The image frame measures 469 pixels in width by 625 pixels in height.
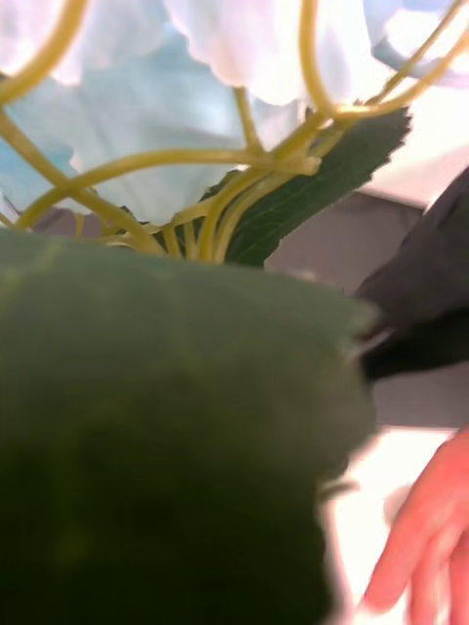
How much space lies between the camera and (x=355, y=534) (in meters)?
0.457
